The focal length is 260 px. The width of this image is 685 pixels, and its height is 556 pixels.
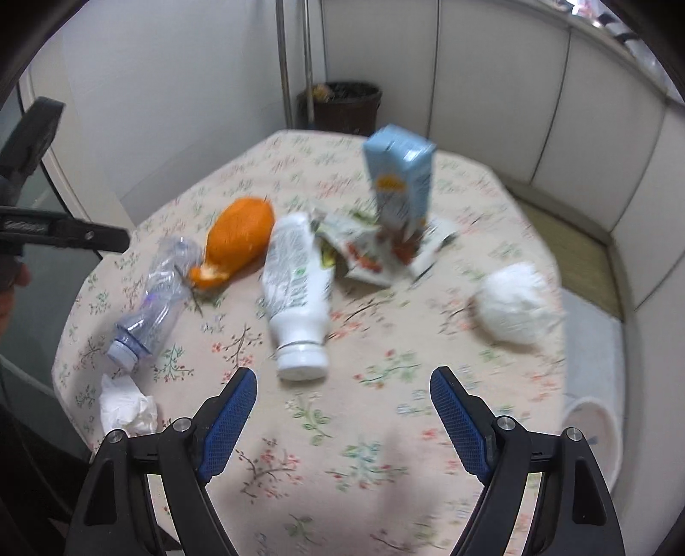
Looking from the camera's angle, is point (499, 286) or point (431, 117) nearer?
point (499, 286)

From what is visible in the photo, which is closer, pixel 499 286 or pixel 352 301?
pixel 499 286

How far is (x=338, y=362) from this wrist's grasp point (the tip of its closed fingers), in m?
0.08

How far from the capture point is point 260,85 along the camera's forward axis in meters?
0.51

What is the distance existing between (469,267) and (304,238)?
0.18 m

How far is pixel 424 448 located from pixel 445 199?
1.030 ft

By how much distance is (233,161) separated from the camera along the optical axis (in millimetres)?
432

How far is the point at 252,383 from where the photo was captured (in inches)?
4.14

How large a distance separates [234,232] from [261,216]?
0.111 ft

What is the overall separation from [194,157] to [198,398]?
54.7 cm

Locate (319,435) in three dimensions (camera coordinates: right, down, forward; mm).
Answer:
(-19, 101, 179)

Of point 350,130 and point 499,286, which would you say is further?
point 350,130

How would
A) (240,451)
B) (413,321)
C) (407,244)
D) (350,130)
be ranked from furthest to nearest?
(350,130)
(407,244)
(413,321)
(240,451)

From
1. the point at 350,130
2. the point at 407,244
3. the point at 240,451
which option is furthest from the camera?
the point at 350,130

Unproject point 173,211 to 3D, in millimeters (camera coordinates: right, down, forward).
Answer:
(-287, -151, 358)

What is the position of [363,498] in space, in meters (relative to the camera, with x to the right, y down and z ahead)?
(0.014, 0.142, 0.150)

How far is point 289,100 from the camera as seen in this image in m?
0.55

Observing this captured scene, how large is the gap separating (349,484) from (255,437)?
0.08 meters

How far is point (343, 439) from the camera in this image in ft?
0.58

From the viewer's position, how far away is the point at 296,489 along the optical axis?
0.15 m

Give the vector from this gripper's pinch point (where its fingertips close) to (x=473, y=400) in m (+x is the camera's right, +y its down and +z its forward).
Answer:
(0.046, 0.000, -0.046)

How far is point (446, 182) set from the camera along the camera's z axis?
0.36m

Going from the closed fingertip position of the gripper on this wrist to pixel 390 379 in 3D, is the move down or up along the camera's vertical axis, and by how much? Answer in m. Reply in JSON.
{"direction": "down", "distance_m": 0.026}

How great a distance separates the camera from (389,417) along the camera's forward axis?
18.5cm

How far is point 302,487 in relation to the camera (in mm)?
156

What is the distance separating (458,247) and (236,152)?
61.1cm

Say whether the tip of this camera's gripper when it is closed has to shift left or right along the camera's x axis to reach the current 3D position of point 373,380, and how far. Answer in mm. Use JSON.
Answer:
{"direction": "right", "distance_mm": 22}
